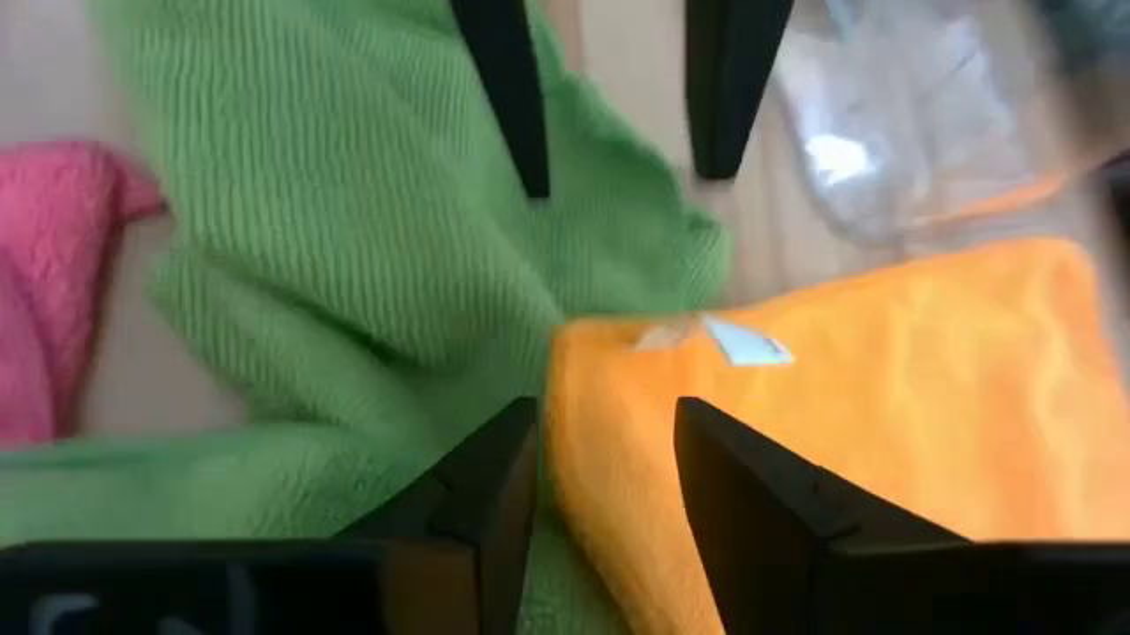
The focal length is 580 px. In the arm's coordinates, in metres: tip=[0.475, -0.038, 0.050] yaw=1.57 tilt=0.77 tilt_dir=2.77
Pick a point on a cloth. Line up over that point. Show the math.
Cloth: at (943, 395)
Where the gripper would land: (601, 423)
Gap right in the picture ≈ 0.162 m
Gap up in the picture ≈ 0.027 m
Picture right, in the arm's axes = (cos(yaw), sin(yaw)) = (cos(1.57), sin(1.57)) = (0.001, 1.000)
Picture up, in the arm's axes = (-sin(yaw), cos(yaw)) = (-1.000, 0.001)
Move = gap right × picture right + gap up × picture up = 0.162 × (0.001, 1.000) + 0.027 × (-1.000, 0.001) = (-0.027, 0.162) m
Goal = tip + move = (0.475, -0.038) + (-0.027, 0.162) = (0.448, 0.124) m
Distance to move = √((-0.027)² + 0.162²) = 0.164 m
Lined up before moving (within 0.02 m)? 0.164 ≥ 0.02, so no
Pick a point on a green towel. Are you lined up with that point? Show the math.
Green towel: at (371, 281)
Where the gripper would land: (601, 423)
Gap right in the picture ≈ -0.047 m
Gap up in the picture ≈ 0.023 m
Picture right, in the arm's axes = (cos(yaw), sin(yaw)) = (cos(1.57), sin(1.57)) = (0.001, 1.000)
Picture up, in the arm's axes = (-sin(yaw), cos(yaw)) = (-1.000, 0.001)
Move = gap right × picture right + gap up × picture up = -0.047 × (0.001, 1.000) + 0.023 × (-1.000, 0.001) = (-0.023, -0.047) m
Goal = tip + move = (0.475, -0.038) + (-0.023, -0.047) = (0.452, -0.085) m
Distance to move = √((-0.023)² + (-0.047)²) = 0.052 m
Lined up (within 0.02 m)? 0.052 ≥ 0.02, so no
